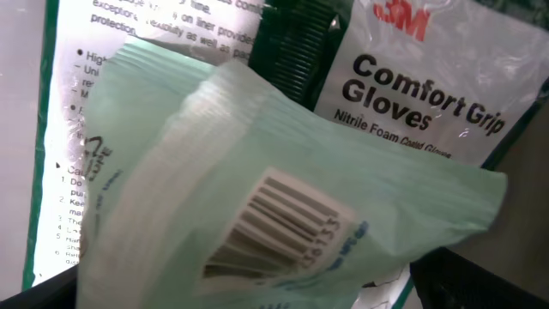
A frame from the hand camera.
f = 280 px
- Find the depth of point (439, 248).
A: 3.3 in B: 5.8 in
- A
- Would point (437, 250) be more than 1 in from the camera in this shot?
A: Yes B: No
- A
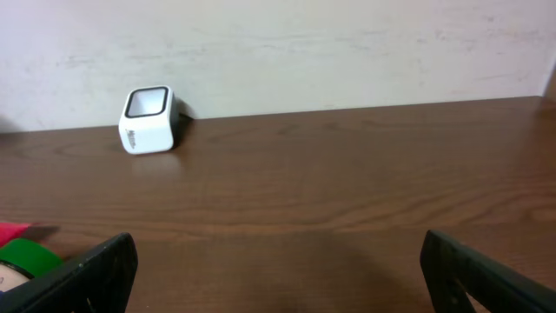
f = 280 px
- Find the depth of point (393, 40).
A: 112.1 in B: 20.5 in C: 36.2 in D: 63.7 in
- B
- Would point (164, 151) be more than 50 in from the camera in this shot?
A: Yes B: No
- B
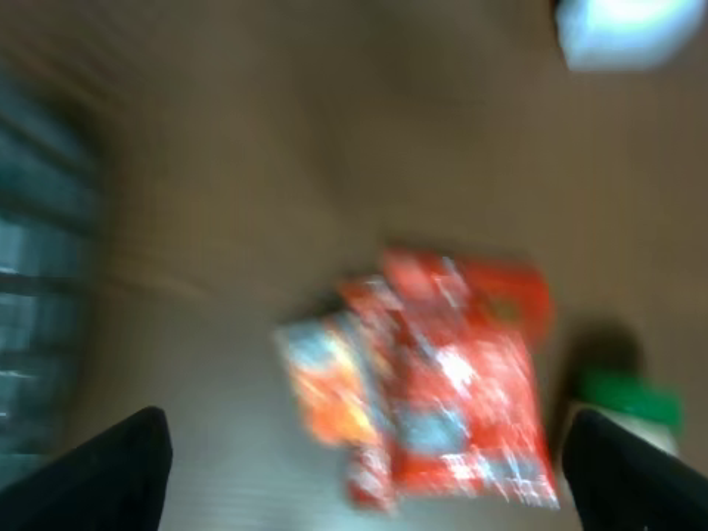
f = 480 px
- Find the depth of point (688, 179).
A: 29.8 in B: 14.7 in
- B
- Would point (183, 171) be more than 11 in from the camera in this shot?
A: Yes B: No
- A
